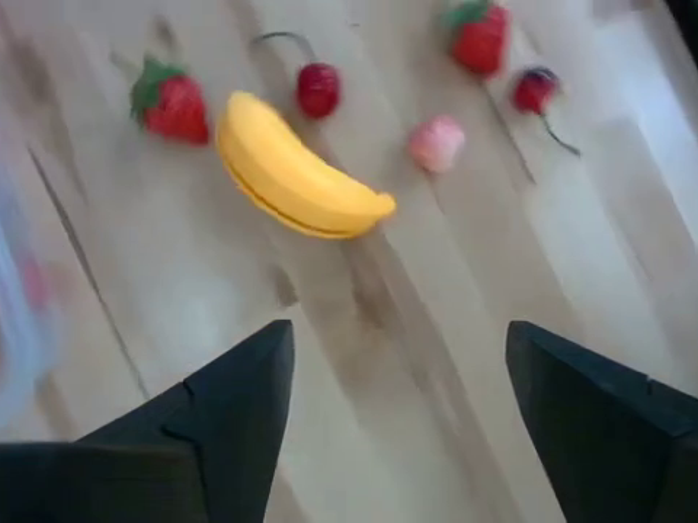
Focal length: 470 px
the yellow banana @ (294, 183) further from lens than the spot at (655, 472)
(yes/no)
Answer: yes
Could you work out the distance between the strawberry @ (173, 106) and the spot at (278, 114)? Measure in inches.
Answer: The distance is about 2.1 in.
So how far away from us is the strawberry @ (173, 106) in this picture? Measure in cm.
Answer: Its depth is about 21.6 cm.
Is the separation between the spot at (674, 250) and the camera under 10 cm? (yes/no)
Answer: no
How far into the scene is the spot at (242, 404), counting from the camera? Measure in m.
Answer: Close to 0.071 m.
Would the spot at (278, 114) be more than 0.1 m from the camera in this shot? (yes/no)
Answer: yes
